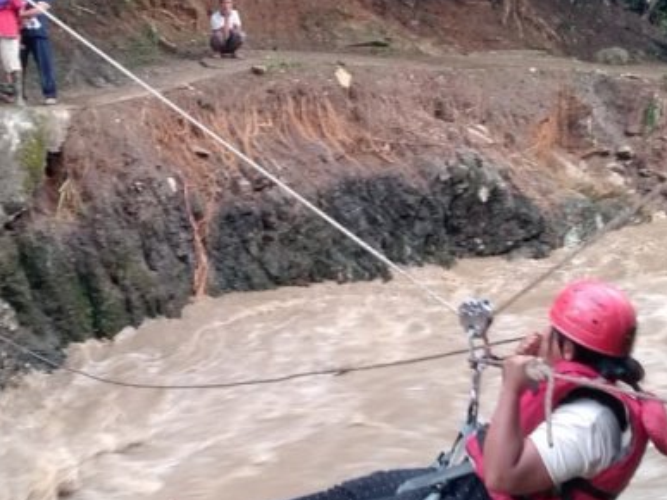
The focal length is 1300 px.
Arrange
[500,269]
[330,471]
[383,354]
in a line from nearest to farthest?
[330,471], [383,354], [500,269]

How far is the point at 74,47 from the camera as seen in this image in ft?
37.2

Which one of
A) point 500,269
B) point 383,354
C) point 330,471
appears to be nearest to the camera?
point 330,471

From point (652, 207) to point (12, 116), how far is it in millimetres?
6106

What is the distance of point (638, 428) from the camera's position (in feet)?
12.1

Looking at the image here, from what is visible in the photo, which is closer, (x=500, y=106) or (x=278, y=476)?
(x=278, y=476)

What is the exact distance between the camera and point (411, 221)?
1106 cm

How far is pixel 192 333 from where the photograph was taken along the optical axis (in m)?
9.59

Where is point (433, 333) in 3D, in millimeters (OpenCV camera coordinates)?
(740, 619, 9609)

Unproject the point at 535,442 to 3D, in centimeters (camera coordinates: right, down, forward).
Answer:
(55, 53, 356)

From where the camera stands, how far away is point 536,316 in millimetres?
9842

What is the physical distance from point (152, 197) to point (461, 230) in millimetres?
2867

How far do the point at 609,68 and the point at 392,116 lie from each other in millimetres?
3291

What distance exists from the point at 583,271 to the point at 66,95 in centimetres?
451

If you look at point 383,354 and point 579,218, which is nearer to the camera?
point 383,354

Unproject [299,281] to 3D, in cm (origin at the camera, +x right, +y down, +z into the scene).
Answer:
(-28, 26, 1053)

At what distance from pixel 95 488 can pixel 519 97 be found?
639 centimetres

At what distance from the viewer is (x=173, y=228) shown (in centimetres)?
994

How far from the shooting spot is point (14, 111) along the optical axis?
368 inches

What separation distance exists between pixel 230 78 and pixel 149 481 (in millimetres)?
4637

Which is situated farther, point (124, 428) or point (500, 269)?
point (500, 269)

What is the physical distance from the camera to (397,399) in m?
8.17

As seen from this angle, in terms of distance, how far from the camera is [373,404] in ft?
26.7
